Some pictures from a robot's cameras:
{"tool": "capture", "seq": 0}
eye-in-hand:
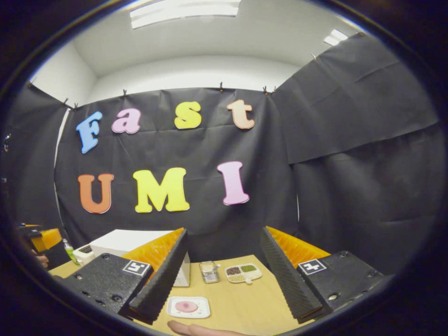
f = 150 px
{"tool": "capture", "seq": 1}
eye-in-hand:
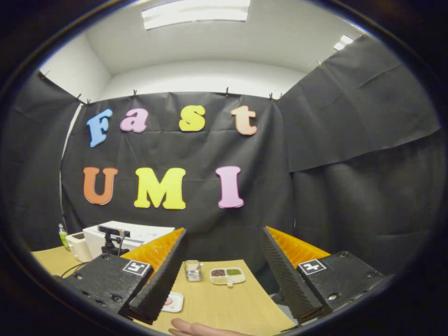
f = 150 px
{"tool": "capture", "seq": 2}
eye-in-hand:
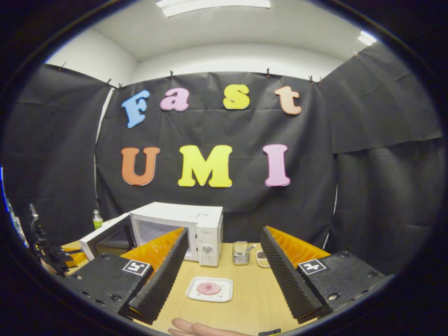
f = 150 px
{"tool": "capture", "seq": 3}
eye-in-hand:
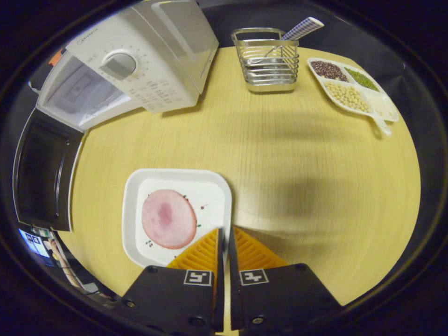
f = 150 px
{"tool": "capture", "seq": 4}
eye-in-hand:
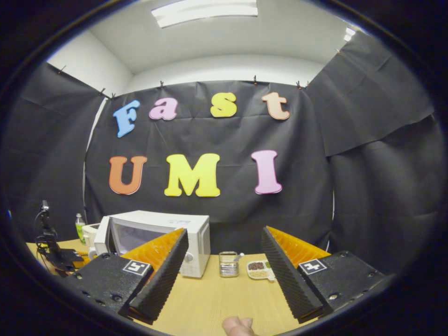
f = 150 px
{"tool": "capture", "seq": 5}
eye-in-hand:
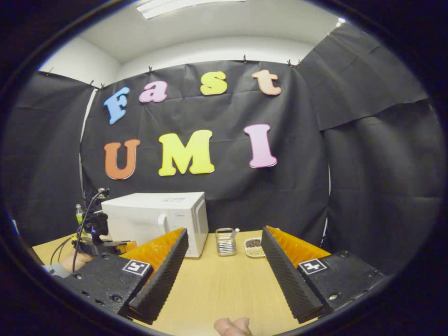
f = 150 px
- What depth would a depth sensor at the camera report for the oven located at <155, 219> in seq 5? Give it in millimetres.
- Roughly 469 millimetres from the viewpoint.
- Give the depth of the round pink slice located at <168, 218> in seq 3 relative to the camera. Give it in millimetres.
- It's 157 millimetres away.
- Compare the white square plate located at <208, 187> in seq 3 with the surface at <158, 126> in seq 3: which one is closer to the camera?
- The white square plate located at <208, 187> in seq 3, by the look of it.
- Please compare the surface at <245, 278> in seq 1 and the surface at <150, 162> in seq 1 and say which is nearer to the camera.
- The surface at <245, 278> in seq 1.
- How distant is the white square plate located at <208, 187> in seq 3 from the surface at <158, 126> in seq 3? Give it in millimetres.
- 143 millimetres or so.
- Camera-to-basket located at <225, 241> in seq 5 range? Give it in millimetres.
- It's 556 millimetres away.
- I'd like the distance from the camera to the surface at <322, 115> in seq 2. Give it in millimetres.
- Around 918 millimetres.
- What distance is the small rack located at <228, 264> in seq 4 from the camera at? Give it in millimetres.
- It's about 496 millimetres away.
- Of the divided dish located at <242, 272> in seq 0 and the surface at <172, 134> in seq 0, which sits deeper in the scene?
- the surface at <172, 134> in seq 0
